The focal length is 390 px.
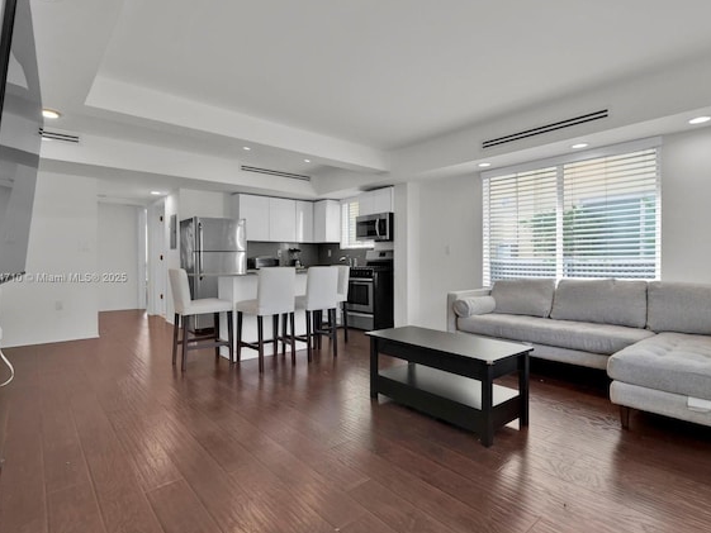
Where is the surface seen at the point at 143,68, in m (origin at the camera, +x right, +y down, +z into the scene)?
(-1.59, -1.48, 3.08)

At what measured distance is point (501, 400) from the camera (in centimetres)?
247

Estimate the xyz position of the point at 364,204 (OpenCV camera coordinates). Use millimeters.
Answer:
(151, -992, 6385)

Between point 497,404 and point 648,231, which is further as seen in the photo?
point 648,231

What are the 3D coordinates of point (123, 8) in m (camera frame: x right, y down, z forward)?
(-1.34, -1.49, 2.38)

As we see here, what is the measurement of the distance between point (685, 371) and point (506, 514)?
1.47m

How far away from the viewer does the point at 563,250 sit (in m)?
4.32

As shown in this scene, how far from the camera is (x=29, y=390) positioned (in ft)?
11.1

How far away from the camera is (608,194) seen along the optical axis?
13.0 feet

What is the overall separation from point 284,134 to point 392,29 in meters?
2.08

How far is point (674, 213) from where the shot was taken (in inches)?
139

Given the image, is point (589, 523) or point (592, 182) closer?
point (589, 523)

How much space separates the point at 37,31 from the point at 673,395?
13.7ft

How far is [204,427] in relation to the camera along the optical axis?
260 cm

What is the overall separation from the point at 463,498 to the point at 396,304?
408cm

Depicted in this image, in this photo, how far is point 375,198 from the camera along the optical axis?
20.1 ft

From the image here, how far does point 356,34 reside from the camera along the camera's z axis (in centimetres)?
260

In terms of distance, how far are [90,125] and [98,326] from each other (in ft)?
11.2

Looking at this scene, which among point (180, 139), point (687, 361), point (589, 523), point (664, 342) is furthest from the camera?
point (180, 139)

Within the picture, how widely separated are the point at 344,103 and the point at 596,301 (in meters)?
3.04

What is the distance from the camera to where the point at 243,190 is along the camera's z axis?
618 centimetres

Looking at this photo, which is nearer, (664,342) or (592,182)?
(664,342)

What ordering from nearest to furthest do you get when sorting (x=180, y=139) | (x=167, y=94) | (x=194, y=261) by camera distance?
(x=167, y=94) < (x=180, y=139) < (x=194, y=261)
